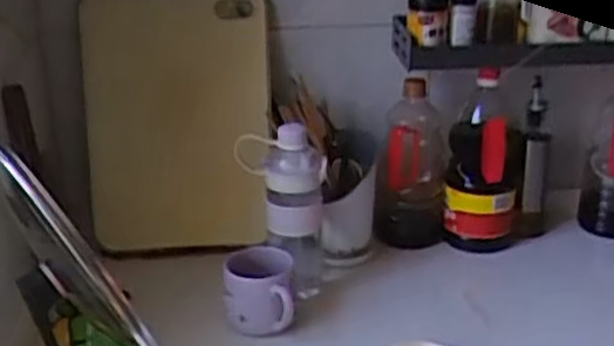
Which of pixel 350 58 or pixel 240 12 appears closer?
pixel 240 12

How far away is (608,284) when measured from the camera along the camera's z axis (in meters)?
1.132

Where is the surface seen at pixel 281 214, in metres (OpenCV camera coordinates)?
(-0.031, 0.051, 0.972)

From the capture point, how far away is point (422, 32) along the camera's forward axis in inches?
39.78

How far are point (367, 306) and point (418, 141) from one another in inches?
9.62

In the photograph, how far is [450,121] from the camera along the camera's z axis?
1.115 m

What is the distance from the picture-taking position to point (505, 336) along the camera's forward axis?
1043 mm

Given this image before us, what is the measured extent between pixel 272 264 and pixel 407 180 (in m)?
0.232

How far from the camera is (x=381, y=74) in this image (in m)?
1.300

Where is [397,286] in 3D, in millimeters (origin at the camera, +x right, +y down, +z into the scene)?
(125, 157, 1075)

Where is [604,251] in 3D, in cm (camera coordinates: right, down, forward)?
(45.1, 11.9, 118.6)

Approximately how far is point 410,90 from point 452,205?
0.177 m

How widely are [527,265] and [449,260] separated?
0.117 meters

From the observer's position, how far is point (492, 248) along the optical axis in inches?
45.44

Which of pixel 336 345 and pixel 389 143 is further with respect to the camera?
pixel 389 143

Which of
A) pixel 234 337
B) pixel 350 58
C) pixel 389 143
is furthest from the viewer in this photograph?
pixel 350 58

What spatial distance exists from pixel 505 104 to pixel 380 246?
0.267 m

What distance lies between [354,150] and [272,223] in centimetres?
15.5

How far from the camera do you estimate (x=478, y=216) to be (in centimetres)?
112.1

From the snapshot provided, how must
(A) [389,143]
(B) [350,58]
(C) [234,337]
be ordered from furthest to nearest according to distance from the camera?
(B) [350,58]
(A) [389,143]
(C) [234,337]

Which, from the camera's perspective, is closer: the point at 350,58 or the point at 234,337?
the point at 234,337

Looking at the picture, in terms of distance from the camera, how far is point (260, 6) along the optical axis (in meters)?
1.019

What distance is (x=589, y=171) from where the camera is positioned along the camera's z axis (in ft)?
3.961
